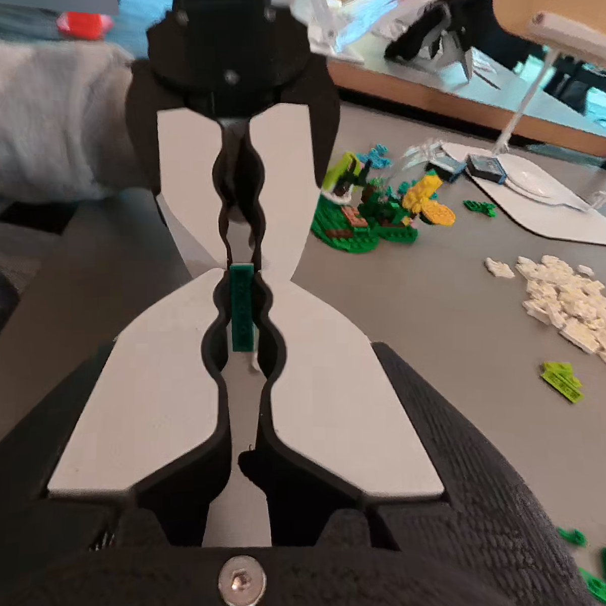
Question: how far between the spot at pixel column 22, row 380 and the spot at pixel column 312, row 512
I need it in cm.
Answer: Approximately 16.9cm

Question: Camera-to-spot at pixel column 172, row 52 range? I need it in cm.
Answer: Approximately 17.0cm

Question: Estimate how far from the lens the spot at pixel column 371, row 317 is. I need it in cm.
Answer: Approximately 29.3cm

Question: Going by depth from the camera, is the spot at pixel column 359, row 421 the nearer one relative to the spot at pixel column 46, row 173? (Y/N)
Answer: Y

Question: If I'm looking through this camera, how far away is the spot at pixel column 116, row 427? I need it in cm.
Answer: Approximately 7.0cm

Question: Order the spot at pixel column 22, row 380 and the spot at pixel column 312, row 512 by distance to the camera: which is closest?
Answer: The spot at pixel column 312, row 512

